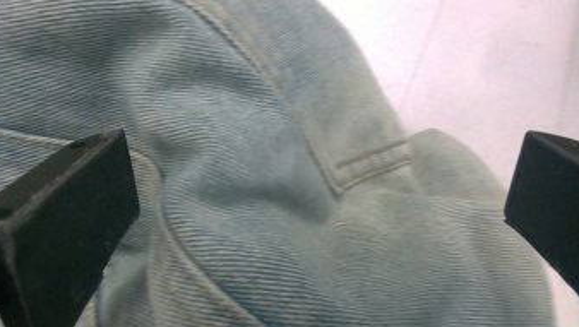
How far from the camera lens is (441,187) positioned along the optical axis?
0.140 m

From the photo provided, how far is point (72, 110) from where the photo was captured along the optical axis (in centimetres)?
10.7

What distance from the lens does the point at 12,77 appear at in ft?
0.329

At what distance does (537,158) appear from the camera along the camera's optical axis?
81mm

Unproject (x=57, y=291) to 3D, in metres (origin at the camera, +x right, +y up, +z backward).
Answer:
(-0.040, -0.022, -0.063)

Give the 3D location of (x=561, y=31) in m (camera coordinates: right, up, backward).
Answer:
(0.188, 0.091, -0.255)

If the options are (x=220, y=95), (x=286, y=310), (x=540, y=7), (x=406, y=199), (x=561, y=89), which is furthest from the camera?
(x=540, y=7)

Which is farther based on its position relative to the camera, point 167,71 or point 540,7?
point 540,7

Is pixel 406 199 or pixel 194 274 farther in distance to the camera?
pixel 406 199

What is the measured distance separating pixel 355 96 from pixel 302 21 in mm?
31

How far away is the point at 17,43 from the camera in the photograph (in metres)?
0.098

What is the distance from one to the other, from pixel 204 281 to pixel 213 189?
0.021 metres

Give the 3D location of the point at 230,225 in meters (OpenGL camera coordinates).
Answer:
(-0.013, -0.014, -0.085)

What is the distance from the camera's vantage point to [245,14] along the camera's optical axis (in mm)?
106

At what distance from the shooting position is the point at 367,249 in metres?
0.104

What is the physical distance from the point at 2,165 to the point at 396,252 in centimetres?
11.3

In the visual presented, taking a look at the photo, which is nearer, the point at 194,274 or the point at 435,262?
the point at 194,274

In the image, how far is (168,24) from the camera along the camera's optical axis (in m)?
0.099

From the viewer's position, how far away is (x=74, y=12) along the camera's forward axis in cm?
9.9

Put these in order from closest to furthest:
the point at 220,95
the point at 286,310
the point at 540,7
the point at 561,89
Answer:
the point at 286,310 < the point at 220,95 < the point at 561,89 < the point at 540,7

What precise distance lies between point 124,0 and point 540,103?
23.5cm

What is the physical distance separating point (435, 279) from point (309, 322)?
39 millimetres

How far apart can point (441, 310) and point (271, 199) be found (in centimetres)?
5.1
